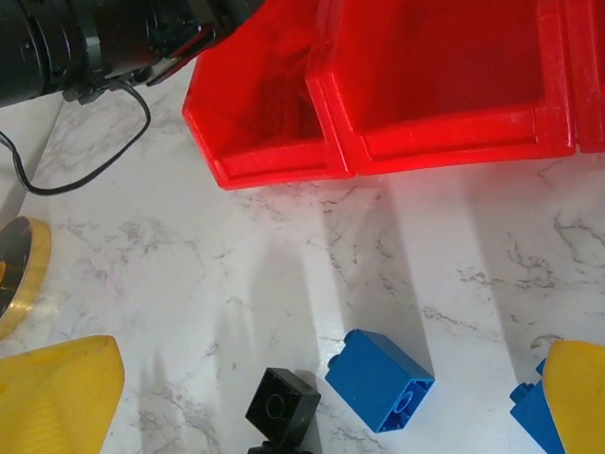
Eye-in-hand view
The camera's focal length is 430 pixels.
Could a parallel gripper set to 3 cm close around the blue lego at pixel <372, 374>?
A. No B. Yes
A. No
Estimate how far from the lens the blue lego at pixel <372, 374> is.
A. 21.0 cm B. 36.7 cm
A. 21.0 cm
